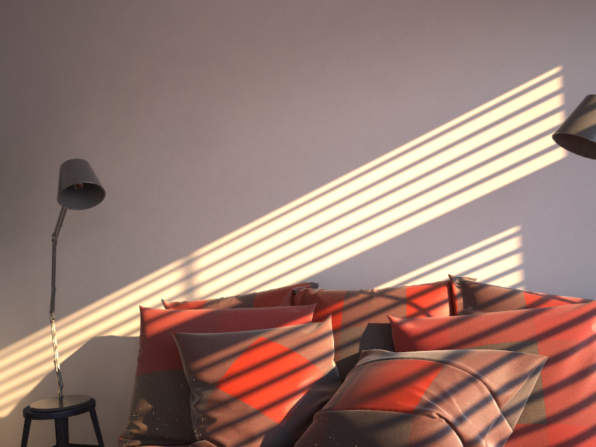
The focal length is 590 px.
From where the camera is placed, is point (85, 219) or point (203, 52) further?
point (85, 219)

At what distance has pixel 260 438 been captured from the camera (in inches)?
71.4

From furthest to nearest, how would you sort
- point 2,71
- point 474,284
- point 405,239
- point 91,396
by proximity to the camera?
1. point 2,71
2. point 91,396
3. point 405,239
4. point 474,284

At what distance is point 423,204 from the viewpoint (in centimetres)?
260

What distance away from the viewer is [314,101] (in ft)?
9.13

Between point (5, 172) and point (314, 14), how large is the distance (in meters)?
1.97

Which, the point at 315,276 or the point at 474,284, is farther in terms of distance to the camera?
the point at 315,276

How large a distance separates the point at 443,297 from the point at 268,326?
0.70 meters

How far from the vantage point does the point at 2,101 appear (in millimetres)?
3393

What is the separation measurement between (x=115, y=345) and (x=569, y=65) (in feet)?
8.31

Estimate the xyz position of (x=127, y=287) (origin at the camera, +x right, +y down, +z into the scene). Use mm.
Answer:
(-898, 337, 3077)

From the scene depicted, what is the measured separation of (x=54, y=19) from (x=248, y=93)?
128 cm

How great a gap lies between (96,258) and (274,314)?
1286 millimetres

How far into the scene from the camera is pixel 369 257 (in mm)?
2667

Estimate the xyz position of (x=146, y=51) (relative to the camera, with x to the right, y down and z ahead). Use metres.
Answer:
(-0.79, -0.89, 3.09)

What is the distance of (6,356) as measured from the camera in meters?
3.32

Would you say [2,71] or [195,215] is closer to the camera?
[195,215]

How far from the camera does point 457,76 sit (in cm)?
258

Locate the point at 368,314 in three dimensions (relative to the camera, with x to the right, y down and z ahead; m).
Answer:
(0.28, 0.36, 2.30)

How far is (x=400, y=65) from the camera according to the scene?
2.66 meters

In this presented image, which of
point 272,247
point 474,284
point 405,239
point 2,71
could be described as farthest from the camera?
point 2,71

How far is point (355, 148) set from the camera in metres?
2.71

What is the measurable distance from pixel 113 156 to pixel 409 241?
5.35ft
